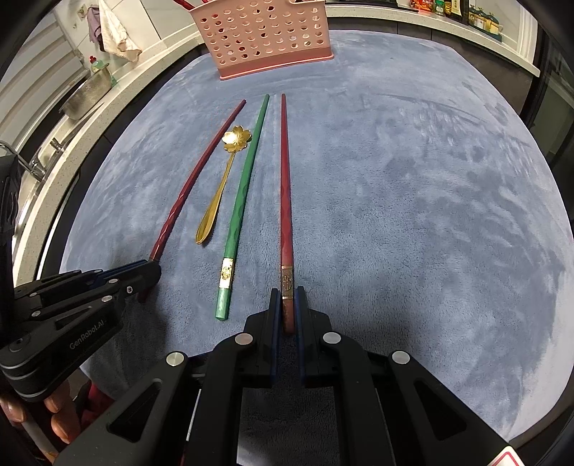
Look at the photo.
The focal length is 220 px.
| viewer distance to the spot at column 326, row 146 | 6.7 inches |
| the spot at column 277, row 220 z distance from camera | 6.0 inches |
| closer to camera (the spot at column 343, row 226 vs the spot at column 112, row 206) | The spot at column 343, row 226 |
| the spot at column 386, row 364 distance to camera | 2.5 inches |
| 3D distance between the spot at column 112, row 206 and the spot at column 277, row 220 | 8.9 inches |
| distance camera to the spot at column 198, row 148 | 8.2 inches |
